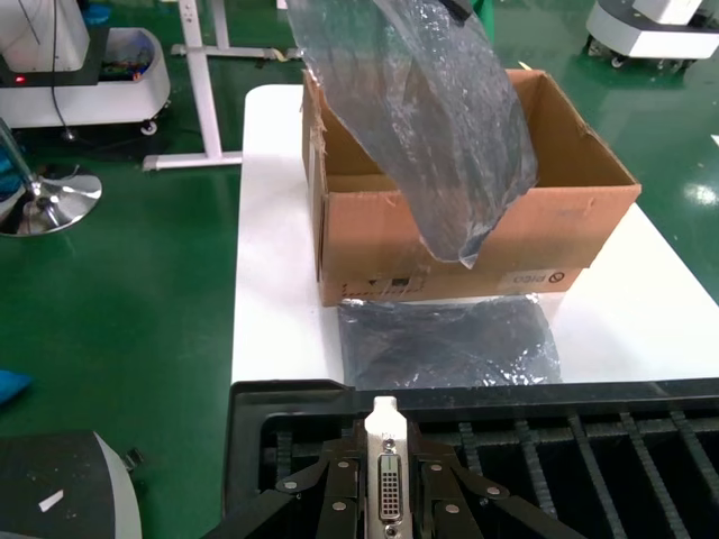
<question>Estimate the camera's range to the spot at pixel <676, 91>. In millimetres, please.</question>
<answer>approximately 2717 mm</answer>
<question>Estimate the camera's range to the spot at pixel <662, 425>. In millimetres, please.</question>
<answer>approximately 309 mm</answer>
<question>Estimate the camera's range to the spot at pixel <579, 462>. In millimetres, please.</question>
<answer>approximately 289 mm</answer>
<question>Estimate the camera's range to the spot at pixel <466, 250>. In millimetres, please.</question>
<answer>approximately 192 mm</answer>
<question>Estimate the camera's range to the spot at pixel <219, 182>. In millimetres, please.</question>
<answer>approximately 1689 mm</answer>
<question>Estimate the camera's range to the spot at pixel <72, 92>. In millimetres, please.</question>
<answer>approximately 1563 mm</answer>
